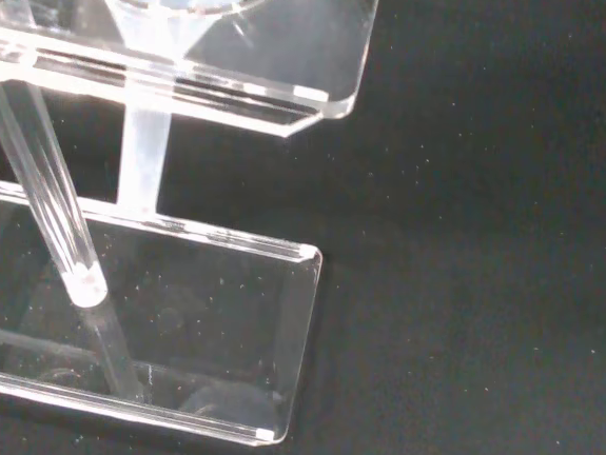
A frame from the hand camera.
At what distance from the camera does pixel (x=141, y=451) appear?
261 millimeters
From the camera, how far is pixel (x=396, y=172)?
358 millimeters
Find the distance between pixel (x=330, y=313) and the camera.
304 millimeters
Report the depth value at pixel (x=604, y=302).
323 millimeters
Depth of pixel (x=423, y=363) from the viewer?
294 millimeters
